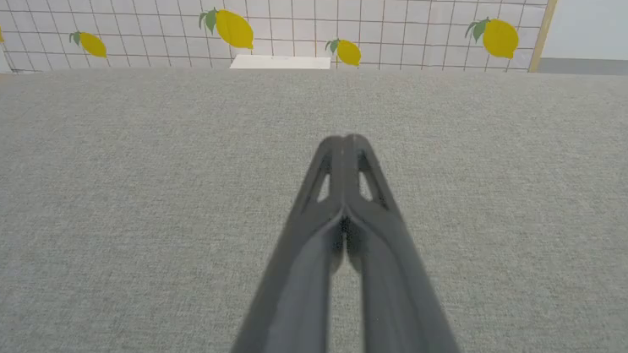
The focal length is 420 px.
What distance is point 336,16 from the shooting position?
84.6 centimetres

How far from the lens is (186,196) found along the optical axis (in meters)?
0.263

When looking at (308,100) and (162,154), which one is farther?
(308,100)

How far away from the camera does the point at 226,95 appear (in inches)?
14.39

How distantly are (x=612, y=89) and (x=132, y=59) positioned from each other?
3.059ft

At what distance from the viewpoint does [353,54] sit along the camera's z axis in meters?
0.903

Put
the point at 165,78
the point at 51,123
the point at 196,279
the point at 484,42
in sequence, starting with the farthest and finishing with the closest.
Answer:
the point at 484,42 > the point at 165,78 > the point at 51,123 > the point at 196,279

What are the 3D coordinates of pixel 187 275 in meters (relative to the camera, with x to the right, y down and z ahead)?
(-0.064, 0.050, 0.220)

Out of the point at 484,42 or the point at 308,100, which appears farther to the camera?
the point at 484,42

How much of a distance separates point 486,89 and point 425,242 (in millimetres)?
208

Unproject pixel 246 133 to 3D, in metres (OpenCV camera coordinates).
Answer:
(-0.052, -0.034, 0.314)

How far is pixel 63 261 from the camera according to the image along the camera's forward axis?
0.231 metres

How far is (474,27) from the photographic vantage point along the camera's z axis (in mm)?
839

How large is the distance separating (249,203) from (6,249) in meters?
0.136

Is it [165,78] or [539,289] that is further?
[165,78]

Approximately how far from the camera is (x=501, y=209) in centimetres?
24.8

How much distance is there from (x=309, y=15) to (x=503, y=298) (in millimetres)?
767

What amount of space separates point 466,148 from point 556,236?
8.8 cm

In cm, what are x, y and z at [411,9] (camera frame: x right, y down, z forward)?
(20.3, -35.1, 82.4)

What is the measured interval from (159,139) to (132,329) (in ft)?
0.491

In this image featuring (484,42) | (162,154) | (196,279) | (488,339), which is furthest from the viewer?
(484,42)

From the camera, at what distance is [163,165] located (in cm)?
28.7

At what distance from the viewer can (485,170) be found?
10.85 inches
